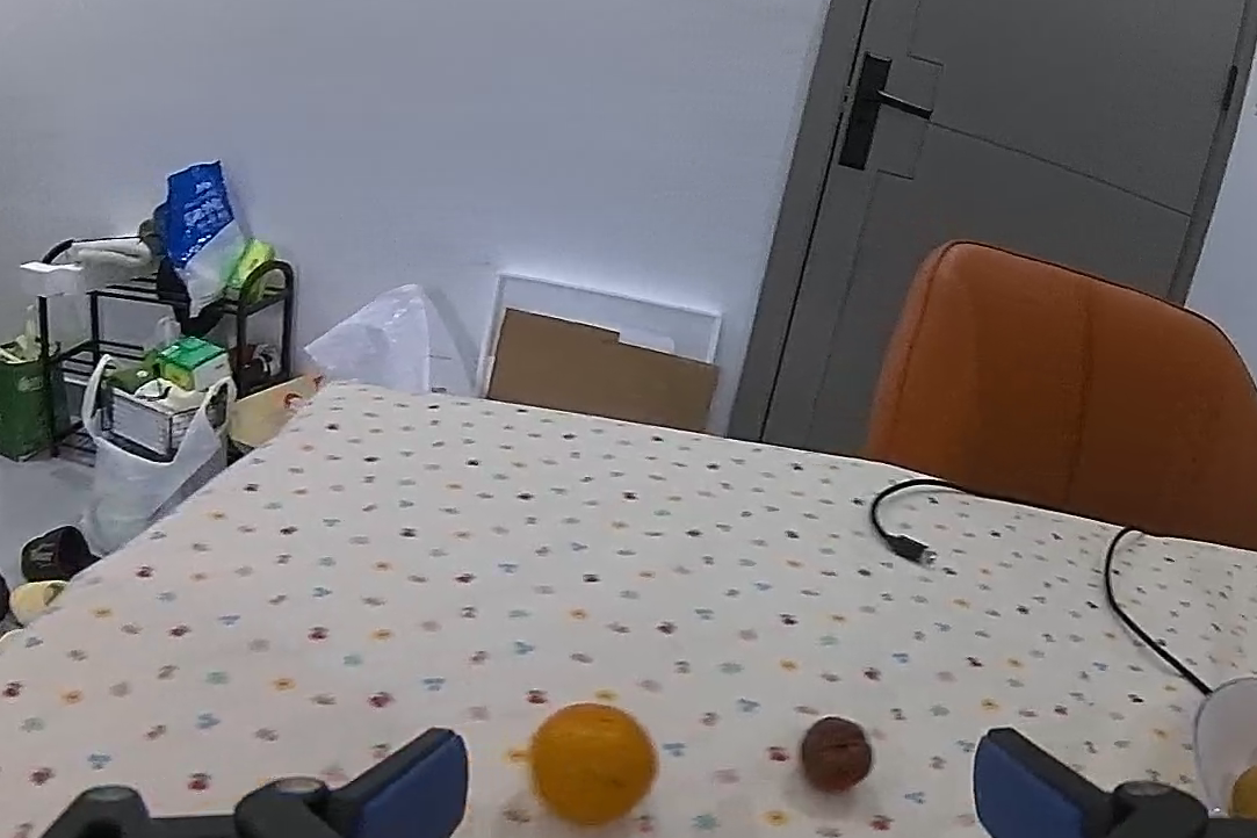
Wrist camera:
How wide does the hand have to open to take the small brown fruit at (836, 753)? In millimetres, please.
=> 26 millimetres
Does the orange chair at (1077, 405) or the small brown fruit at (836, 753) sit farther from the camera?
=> The orange chair
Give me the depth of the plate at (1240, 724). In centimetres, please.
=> 32.8 centimetres
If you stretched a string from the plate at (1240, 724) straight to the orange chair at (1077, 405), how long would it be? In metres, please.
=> 0.442 metres
